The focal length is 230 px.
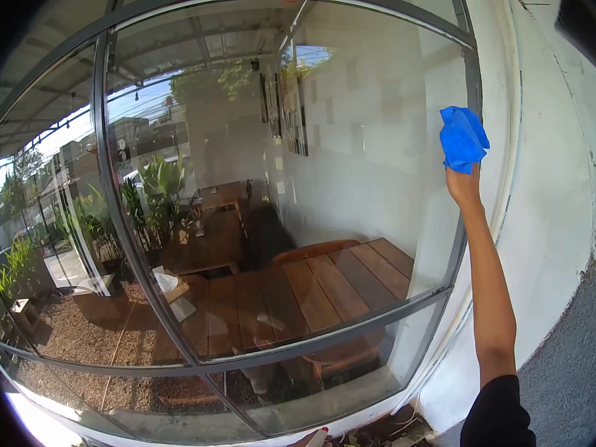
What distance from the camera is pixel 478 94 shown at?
0.287 m

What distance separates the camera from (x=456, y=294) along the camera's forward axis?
0.490 meters

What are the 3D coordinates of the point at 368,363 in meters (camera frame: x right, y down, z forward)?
(0.420, 0.870, 1.173)

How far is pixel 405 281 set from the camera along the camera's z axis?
0.747 meters

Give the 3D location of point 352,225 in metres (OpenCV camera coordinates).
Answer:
(0.329, 0.015, 1.352)

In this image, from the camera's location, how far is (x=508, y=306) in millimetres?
218

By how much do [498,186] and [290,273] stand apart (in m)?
0.755

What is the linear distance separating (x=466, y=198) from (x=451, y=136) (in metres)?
0.098

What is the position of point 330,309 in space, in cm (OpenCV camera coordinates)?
(10.0, 26.9, 67.2)

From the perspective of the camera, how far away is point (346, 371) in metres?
1.162

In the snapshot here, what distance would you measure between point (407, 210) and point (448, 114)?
641 millimetres

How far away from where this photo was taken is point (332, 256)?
3.084 feet

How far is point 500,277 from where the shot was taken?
0.775 feet

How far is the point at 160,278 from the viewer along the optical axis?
25.44 inches

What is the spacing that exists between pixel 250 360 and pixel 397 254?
2.442ft

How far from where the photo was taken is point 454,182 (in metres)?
0.289

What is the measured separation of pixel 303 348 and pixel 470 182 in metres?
0.419
